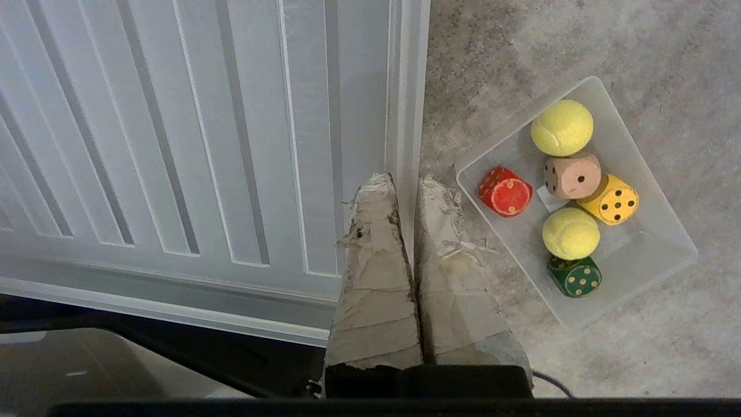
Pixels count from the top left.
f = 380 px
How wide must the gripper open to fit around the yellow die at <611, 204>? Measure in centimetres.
5.3 centimetres

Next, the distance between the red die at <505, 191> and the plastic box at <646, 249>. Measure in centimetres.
21.6 centimetres

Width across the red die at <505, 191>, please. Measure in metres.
0.059 metres

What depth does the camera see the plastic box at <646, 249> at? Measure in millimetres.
480 millimetres

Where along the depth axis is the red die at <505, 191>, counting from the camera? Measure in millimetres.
437 millimetres

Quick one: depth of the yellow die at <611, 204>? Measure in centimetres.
44.1 centimetres

